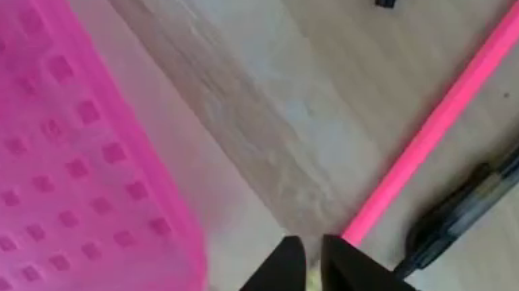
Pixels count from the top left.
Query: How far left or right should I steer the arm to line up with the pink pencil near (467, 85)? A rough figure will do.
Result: 52 mm to the right
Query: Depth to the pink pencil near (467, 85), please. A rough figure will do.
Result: 136 mm
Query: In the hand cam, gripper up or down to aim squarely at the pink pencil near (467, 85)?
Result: up
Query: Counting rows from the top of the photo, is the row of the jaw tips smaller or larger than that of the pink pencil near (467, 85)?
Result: larger
